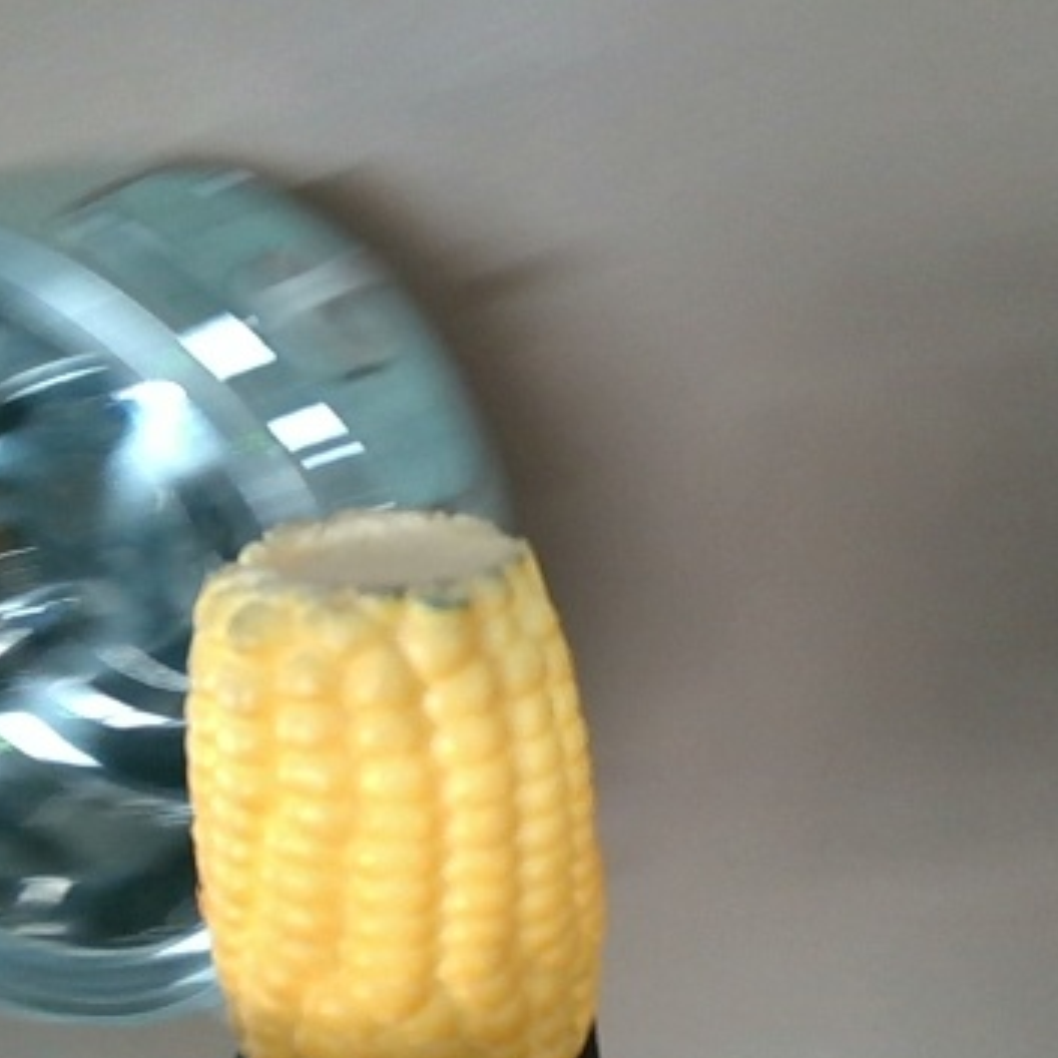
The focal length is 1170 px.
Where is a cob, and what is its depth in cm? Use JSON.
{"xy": [395, 834], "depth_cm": 10.8}
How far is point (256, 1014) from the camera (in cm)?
11.8
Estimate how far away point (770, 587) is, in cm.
38.0
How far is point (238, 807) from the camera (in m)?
0.111
